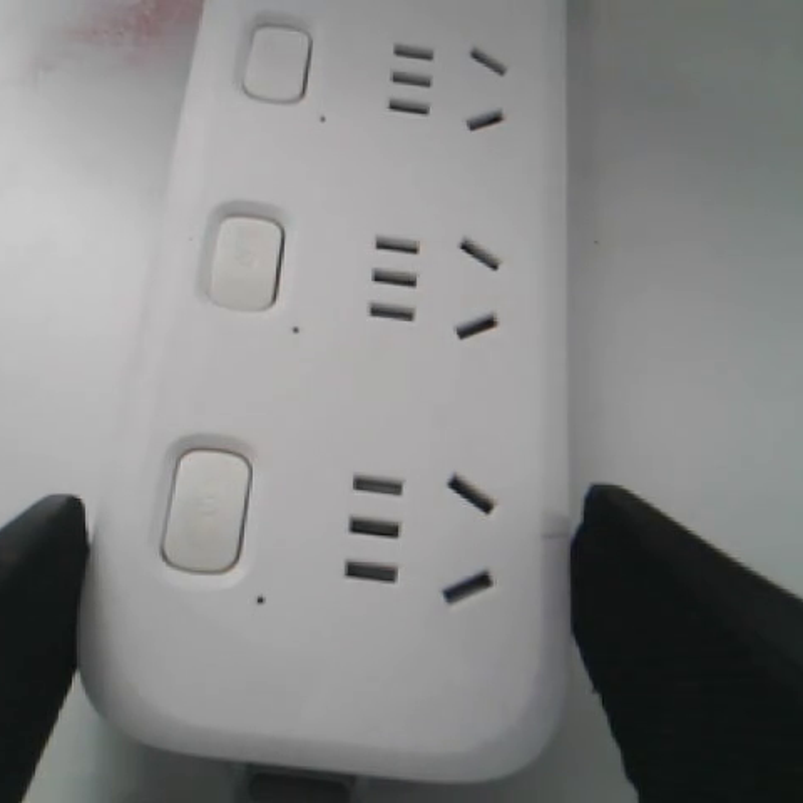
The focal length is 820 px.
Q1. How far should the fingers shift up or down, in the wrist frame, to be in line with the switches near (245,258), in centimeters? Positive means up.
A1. +4.3

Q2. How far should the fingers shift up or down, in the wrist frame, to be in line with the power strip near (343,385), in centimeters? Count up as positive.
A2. +2.8

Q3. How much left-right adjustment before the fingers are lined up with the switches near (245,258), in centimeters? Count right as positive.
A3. -1.4

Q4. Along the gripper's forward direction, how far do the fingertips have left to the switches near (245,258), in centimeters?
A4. 2.1

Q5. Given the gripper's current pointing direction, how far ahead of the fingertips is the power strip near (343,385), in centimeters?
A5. 0.8

